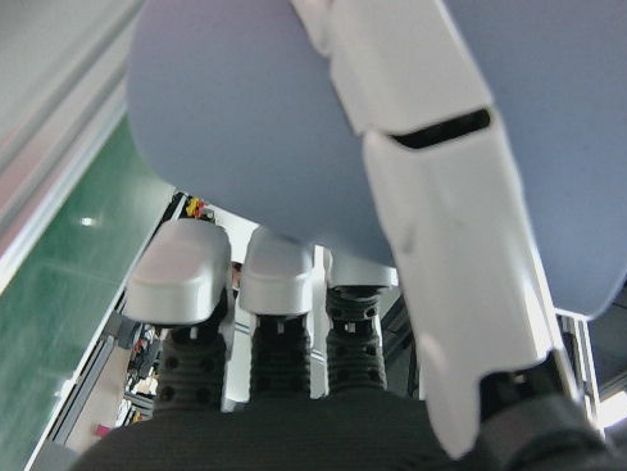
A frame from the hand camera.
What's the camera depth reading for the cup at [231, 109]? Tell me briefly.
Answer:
Roughly 117mm from the viewpoint.
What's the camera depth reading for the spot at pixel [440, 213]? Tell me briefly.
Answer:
Roughly 76mm from the viewpoint.
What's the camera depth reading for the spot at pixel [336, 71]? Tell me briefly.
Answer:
Roughly 87mm from the viewpoint.
